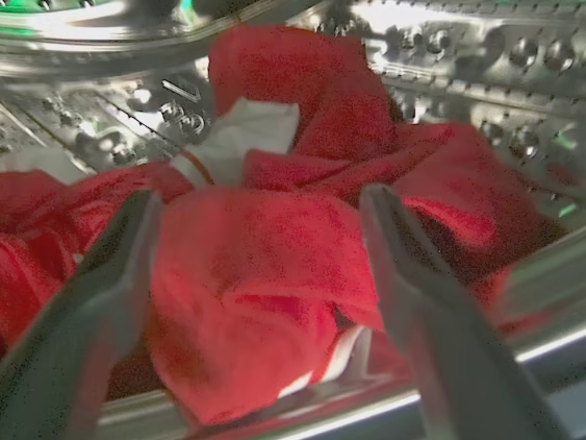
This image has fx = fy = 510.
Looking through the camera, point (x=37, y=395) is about 69 millimetres away.
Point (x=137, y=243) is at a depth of 96 millimetres.
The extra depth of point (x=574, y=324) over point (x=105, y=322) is 45 millimetres.
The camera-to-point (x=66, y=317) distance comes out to 79 millimetres.
